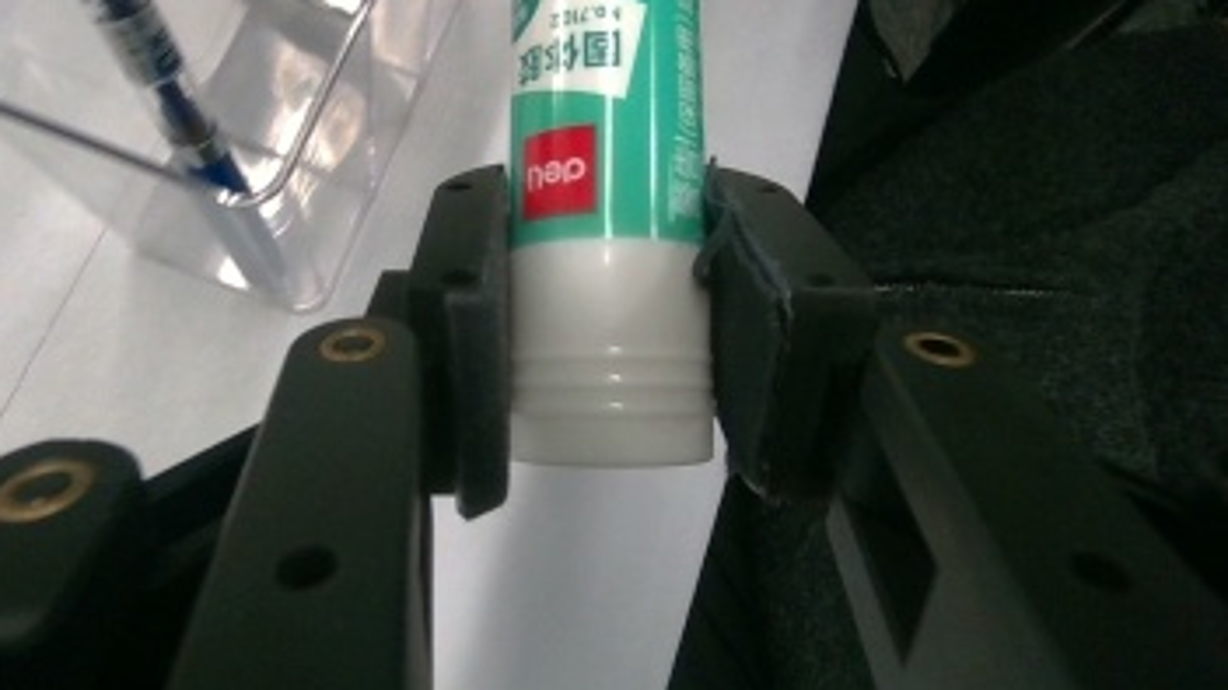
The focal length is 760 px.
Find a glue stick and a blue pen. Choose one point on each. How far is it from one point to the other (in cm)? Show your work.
Glue stick: pixel (603, 148), depth: about 9.5 cm
Blue pen: pixel (141, 33), depth: about 14.7 cm
Difference in the image plane: about 9.3 cm
Depth difference = 14.7 - 9.5 = 5.2 cm
Total distance = sqrt(difference in the image plane^2 + depth difference^2) = sqrt(9.3^2 + 5.2^2) = 10.7 cm
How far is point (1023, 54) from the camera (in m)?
0.42
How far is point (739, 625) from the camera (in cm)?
29.4
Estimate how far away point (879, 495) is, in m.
0.07
